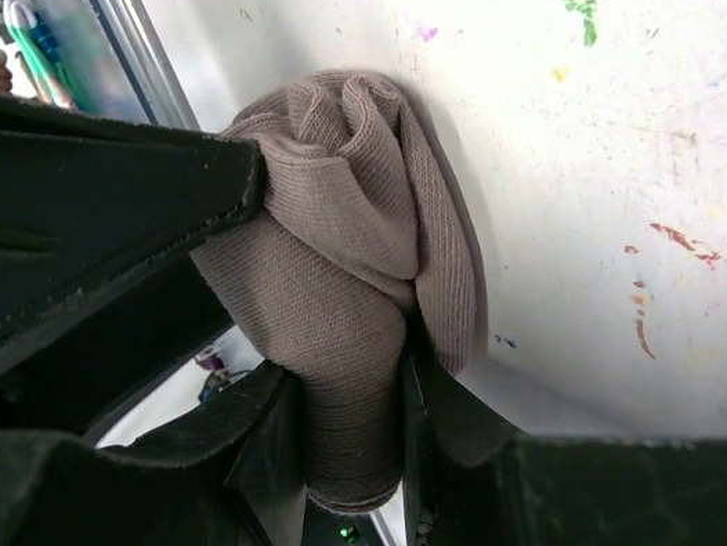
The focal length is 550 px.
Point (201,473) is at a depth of 5 cm.
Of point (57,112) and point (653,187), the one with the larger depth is point (57,112).
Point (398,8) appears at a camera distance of 9 cm.
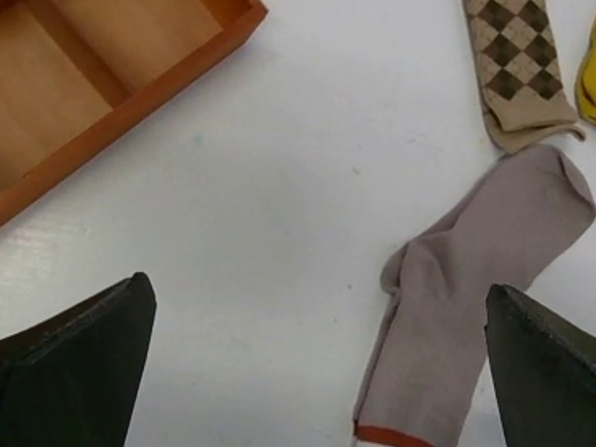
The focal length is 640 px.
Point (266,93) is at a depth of 40 cm.
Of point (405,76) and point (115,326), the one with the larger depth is point (405,76).
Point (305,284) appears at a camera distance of 39 cm.
